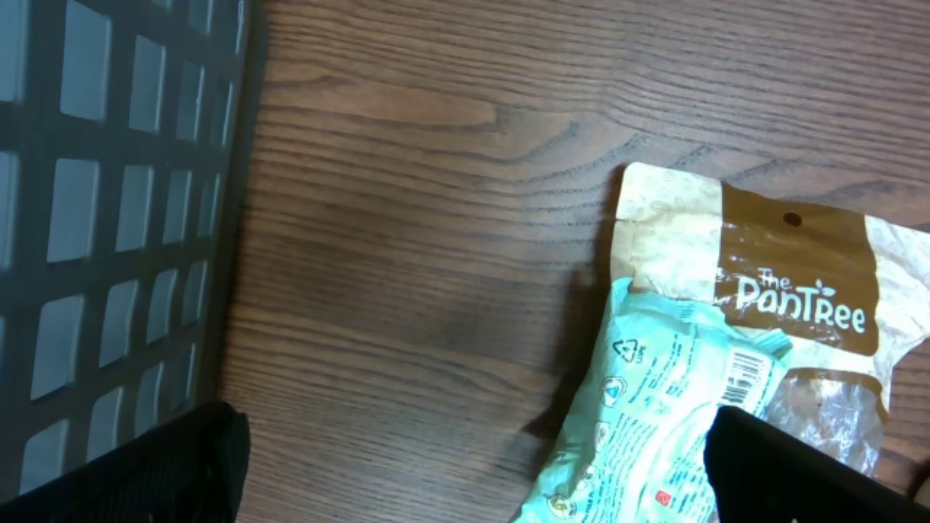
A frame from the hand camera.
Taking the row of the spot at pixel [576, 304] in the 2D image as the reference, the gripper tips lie below it.
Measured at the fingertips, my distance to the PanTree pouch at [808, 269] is 17.8 centimeters.
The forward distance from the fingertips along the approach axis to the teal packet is 7.4 centimeters.
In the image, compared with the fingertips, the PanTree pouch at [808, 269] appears higher.
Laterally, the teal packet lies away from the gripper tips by 8.1 centimeters to the right.
